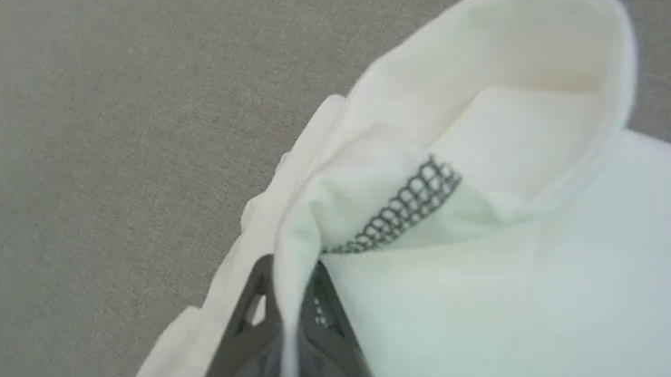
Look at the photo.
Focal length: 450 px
Query: Work out how far pixel (403, 9) is from the camera's viewpoint.
Options: 249 mm | 493 mm
Result: 249 mm
Query: Report the depth value at pixel (500, 363).
Options: 298 mm | 151 mm
Result: 151 mm
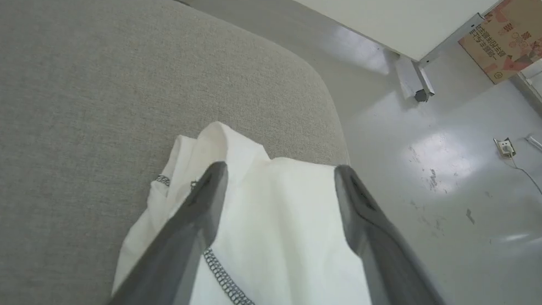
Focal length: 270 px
Query: Work out how far pixel (68, 281) is from the camera's viewpoint.
Options: 130 mm | 279 mm
Result: 130 mm
Query: Report the depth value at the glossy grey floor near (441, 195).
Options: 2189 mm | 1481 mm | 1002 mm
Result: 1002 mm
